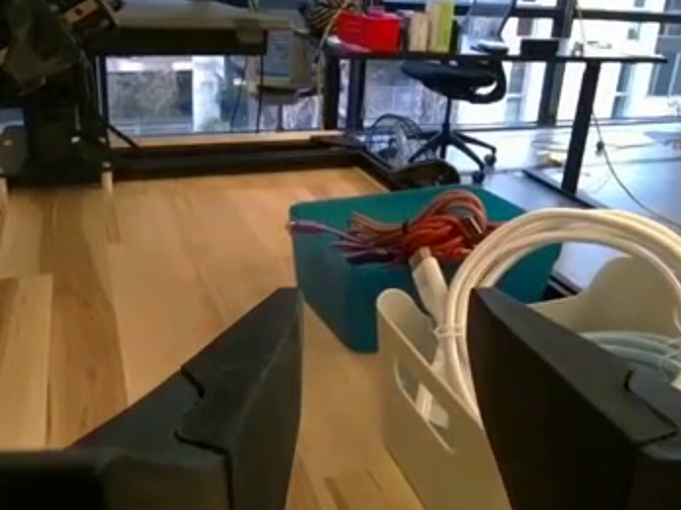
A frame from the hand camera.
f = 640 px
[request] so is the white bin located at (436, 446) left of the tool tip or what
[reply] No
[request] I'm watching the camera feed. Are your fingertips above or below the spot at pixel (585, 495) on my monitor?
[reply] Above
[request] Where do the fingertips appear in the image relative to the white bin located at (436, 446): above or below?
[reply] Above
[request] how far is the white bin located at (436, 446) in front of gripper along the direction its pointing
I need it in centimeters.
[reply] Roughly 13.1 centimeters
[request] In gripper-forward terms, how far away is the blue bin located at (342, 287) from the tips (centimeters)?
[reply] Roughly 27.7 centimeters
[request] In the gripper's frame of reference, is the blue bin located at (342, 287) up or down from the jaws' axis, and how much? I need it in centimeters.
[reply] 14.3 centimeters down
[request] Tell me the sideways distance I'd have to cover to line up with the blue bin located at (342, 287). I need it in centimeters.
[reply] 0.5 centimeters to the left
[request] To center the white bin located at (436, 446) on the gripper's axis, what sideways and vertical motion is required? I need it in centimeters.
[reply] 3.5 centimeters to the right; 14.5 centimeters down
